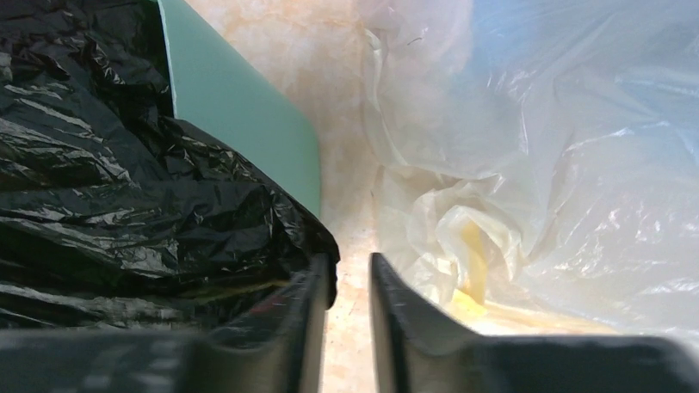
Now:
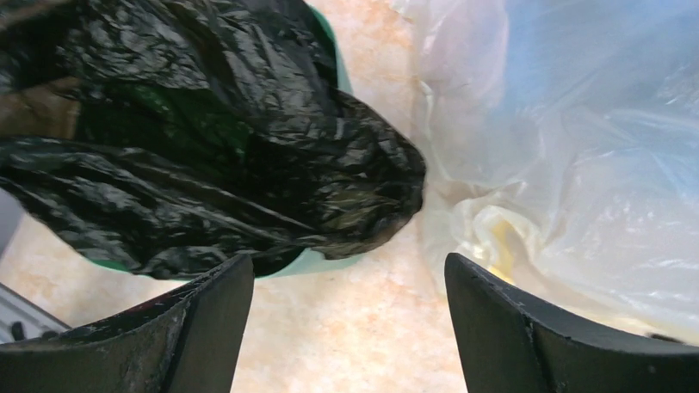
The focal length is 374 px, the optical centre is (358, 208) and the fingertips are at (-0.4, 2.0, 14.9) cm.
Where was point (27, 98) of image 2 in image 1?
out of view
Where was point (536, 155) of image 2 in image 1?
[515, 147]
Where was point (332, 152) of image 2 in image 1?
[149, 245]
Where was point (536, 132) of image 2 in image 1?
[516, 114]
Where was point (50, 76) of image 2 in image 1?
out of view
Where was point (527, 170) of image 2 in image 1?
[504, 164]
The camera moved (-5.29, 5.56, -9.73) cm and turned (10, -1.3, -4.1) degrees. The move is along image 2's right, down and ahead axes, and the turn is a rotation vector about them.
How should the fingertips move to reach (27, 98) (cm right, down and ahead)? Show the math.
Match in image 1: out of view, so can't triangulate
Depth by eye: about 25.3 cm
Right of the camera: about -22.8 cm
Down from the camera: about -7.5 cm
Offset = (right, down, depth) - fingertips = (-22.8, -7.5, 25.3) - (-0.4, 2.0, 14.9) = (-22.4, -9.5, 10.4) cm
Between the fingers? no
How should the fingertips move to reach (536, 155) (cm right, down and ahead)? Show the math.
Match in image 1: (515, 147)
Lens distortion: small
With the camera's turn undone = (515, 147) rotated by (-10, 1.3, 4.1) degrees = (525, 224)
Parallax in y = 224 - 155 = 69 px
Pixels from centre = 224 - 208 = 16 px
Depth = (focal length * move down - pixels from centre * move ahead) / parallax = (374 * 5.56 - 16 * (-9.73)) / 69 = (2079.44 - (-155.68)) / 69 = 2235.12 / 69 = 32.4 cm
Right of the camera = (x - centre x) * depth / focal length = (536 - 358) * 32.4 / 374 = 15.4 cm
Down from the camera = (y - centre y) * depth / focal length = (155 - 208) * 32.4 / 374 = -4.6 cm
Offset = (right, down, depth) - fingertips = (15.4, -4.6, 32.4) - (-0.4, 2.0, 14.9) = (15.8, -6.6, 17.5) cm
Between the fingers? no
